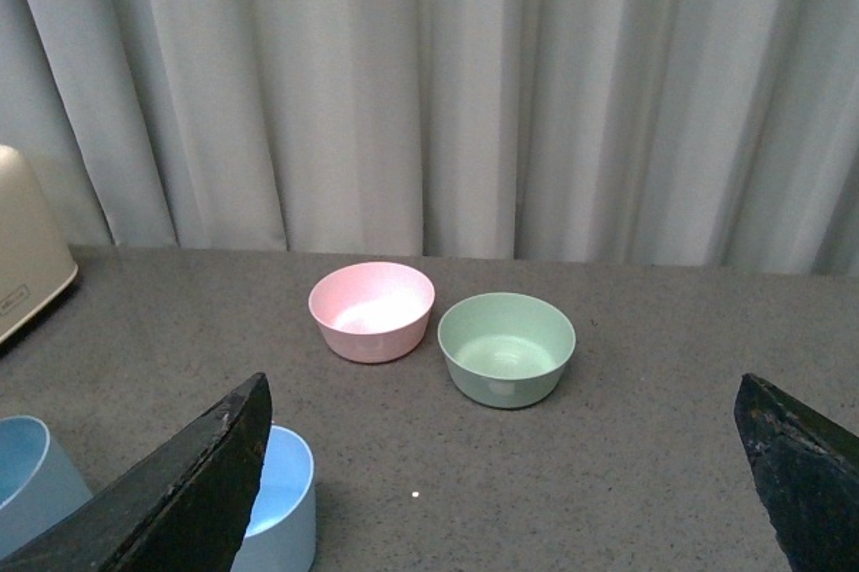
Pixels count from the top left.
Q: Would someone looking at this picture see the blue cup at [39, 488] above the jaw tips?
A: no
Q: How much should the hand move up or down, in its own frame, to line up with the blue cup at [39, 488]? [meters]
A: 0.188 down
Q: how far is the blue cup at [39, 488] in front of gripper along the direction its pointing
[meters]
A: 0.124
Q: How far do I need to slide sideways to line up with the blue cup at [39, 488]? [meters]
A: 0.228 left
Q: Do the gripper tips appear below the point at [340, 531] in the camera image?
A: no
